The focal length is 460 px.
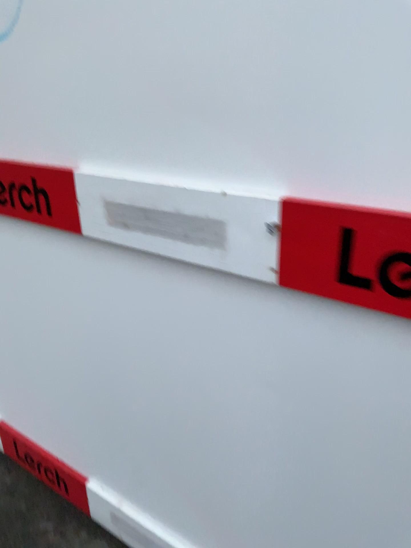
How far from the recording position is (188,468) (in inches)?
43.8

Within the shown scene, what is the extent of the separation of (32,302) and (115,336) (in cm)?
35

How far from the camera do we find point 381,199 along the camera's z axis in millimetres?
626

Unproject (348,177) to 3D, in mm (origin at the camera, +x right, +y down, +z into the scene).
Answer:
(204, -128, 646)

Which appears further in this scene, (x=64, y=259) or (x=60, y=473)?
(x=60, y=473)

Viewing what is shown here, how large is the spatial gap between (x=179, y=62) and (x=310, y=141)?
0.86 ft

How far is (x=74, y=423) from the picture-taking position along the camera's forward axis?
1.39 m

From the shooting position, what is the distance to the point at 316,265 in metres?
0.70

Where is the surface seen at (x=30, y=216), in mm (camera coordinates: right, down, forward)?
(-440, -131, 1152)

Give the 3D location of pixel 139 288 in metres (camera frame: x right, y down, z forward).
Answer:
(-0.14, 0.05, 1.00)

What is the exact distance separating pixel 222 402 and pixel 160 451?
309mm

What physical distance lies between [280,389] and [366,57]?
1.87ft

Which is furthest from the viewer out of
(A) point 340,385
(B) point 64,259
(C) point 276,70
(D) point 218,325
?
(B) point 64,259

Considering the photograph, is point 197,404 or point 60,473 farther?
point 60,473

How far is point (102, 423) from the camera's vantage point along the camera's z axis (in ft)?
4.24

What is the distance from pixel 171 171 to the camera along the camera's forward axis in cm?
84

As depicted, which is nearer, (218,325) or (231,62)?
(231,62)

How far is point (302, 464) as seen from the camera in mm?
879

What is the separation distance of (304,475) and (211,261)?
0.45m

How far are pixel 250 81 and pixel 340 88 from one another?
5.6 inches

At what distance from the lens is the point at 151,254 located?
931mm

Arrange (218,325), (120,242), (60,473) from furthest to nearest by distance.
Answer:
(60,473) → (120,242) → (218,325)

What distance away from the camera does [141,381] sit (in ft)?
3.66
